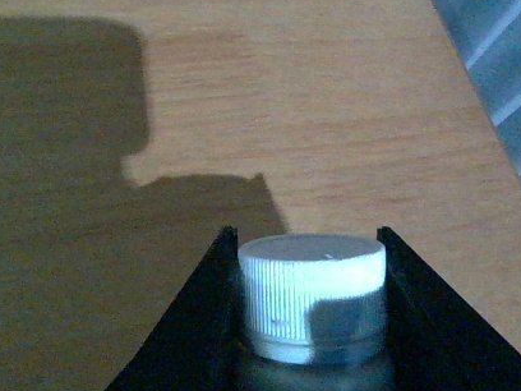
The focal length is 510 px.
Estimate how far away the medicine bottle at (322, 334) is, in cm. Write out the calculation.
True span: about 2.2 cm
Endpoints: (244, 334), (383, 334)
Apparent span = 383 - 244 = 139 px
Distance from the camera = focal length * true span / apparent span = 510 * 2.2 / 139 = 8.1 cm
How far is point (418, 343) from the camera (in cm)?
7.7
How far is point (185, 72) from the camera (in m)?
0.181
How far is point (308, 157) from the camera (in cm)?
17.3
